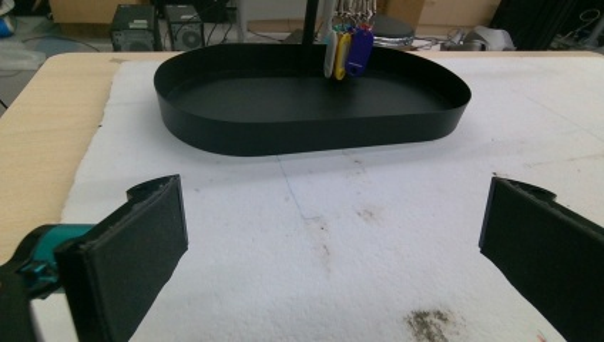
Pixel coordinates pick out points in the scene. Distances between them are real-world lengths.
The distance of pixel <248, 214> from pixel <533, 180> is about 23.1 centimeters.
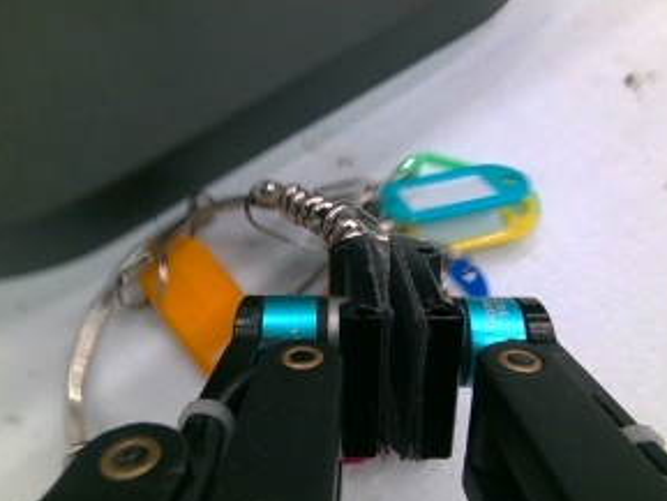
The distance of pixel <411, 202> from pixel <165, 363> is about 8.6 centimeters.
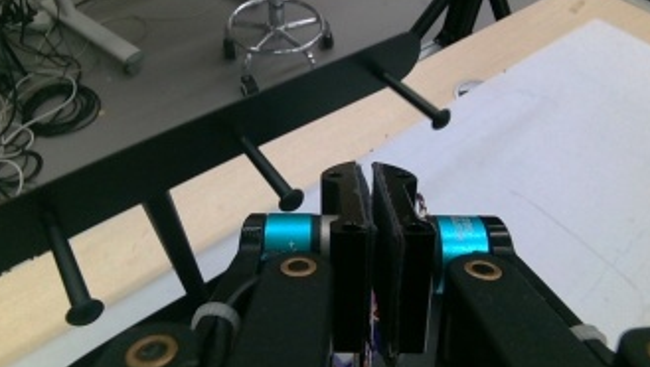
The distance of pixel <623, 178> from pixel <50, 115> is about 142.6 centimeters.
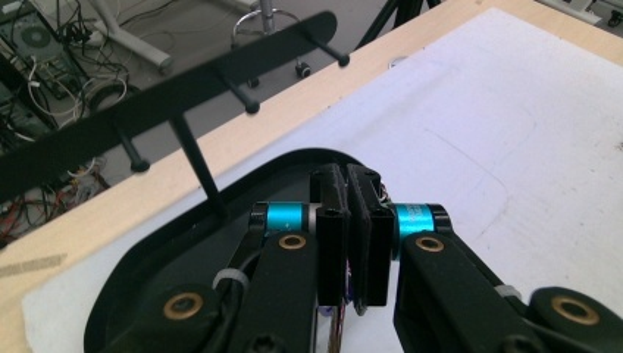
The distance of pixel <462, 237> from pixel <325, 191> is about 29.0 centimeters.
